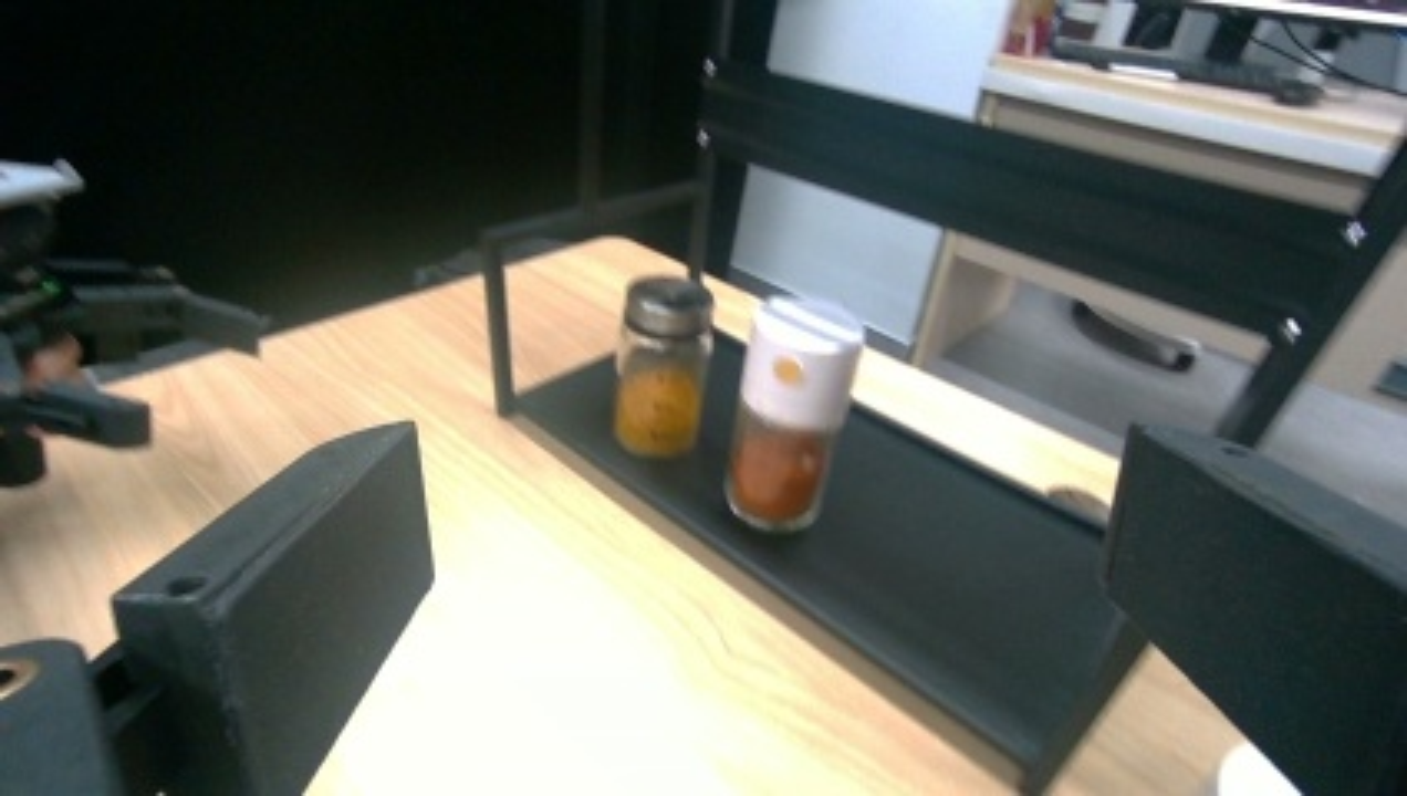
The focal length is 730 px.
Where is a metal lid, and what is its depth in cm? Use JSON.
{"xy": [668, 310], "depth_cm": 41.6}
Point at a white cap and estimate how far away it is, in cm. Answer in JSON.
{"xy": [791, 412], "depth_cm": 35.6}
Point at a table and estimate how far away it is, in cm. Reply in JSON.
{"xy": [277, 419], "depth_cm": 51.2}
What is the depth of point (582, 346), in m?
0.639
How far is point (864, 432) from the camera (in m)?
0.512
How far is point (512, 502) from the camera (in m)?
0.459
